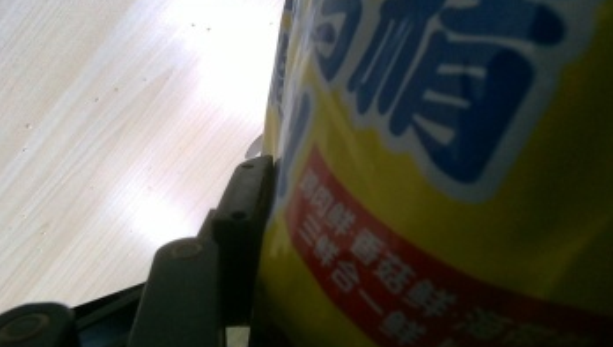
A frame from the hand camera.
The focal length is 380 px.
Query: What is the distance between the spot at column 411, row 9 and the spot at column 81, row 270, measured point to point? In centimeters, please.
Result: Looks like 34.4 cm.
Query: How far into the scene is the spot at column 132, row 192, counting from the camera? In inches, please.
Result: About 11.6 in.
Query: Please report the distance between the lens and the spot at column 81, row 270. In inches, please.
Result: Around 12.3 in.
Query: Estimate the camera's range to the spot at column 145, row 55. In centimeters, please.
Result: Around 21.1 cm.
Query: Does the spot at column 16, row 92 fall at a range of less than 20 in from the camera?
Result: yes
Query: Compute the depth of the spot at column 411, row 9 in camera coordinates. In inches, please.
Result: Roughly 2.0 in.
